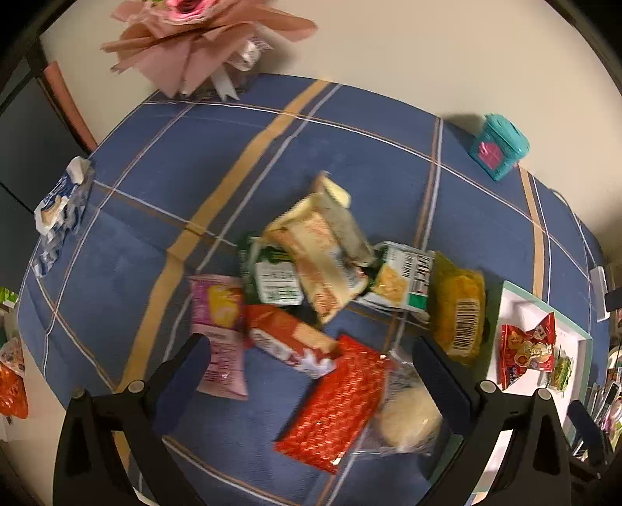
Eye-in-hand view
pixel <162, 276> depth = 21.9 cm
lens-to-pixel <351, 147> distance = 28.5 cm
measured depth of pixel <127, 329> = 19.8 cm
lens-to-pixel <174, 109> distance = 33.7 cm
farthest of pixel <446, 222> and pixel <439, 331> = Pixel <446, 222>
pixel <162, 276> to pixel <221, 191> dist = 11.8 cm
